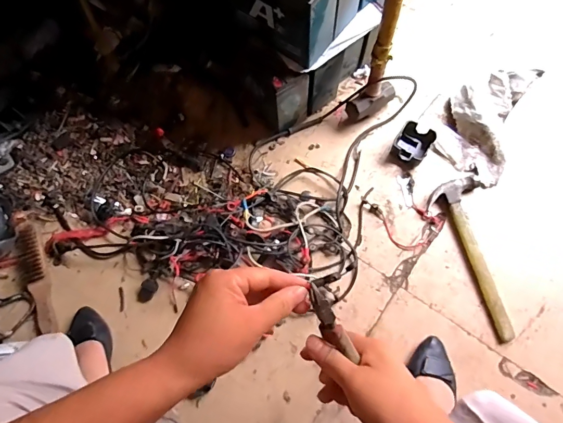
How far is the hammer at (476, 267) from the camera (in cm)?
77.3
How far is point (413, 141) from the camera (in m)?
0.828
